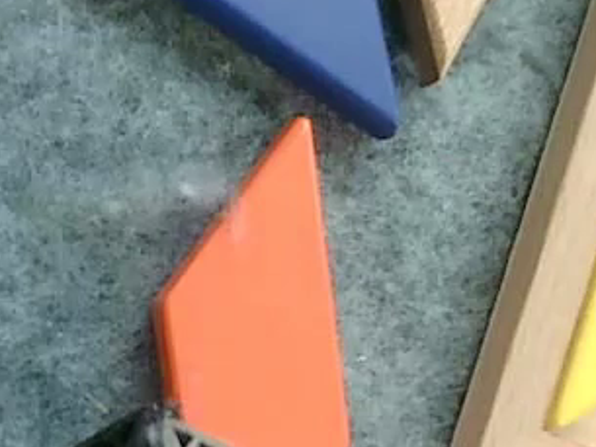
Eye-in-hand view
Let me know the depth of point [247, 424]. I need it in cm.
12.0
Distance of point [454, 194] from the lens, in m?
0.143
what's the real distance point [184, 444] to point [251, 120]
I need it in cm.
4.8
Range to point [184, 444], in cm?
11.5
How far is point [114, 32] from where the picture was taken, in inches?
4.9
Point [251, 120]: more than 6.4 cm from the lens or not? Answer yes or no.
Yes
